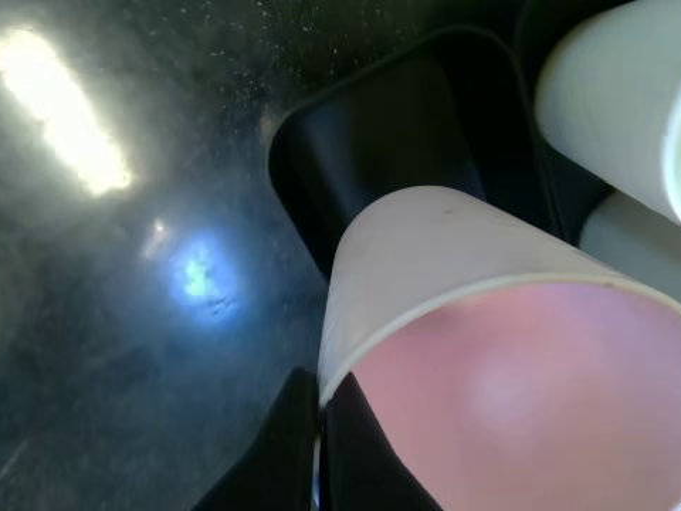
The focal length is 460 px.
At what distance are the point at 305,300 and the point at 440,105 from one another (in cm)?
10.6

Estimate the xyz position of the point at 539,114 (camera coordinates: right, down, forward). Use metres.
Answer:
(0.080, -0.057, 0.195)

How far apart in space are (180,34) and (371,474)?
0.17 m

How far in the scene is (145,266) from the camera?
0.651 ft

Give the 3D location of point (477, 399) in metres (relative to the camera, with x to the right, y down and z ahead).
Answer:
(0.038, 0.040, 0.133)

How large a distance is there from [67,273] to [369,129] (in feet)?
0.48

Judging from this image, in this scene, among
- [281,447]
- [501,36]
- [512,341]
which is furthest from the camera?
[501,36]

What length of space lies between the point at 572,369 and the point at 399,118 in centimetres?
12.0

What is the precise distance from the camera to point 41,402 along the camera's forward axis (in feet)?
0.69

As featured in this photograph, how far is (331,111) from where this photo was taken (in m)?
0.19

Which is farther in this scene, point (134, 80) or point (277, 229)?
point (277, 229)

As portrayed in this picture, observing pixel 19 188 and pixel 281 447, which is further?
pixel 19 188

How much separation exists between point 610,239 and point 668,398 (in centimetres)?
12.3

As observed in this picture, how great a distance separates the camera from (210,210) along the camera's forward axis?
197 millimetres

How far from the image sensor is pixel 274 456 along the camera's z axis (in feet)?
0.21

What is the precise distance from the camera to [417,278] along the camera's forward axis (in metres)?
0.09

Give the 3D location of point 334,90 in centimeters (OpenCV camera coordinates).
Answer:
(-0.3, -6.7, 18.8)

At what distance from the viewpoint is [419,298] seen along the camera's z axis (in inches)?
3.22

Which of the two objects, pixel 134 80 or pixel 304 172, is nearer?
pixel 134 80

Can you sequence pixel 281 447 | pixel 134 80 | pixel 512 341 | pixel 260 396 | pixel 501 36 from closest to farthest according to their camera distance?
pixel 281 447, pixel 512 341, pixel 134 80, pixel 501 36, pixel 260 396

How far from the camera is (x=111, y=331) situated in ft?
0.68

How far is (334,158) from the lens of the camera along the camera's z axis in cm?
19.7
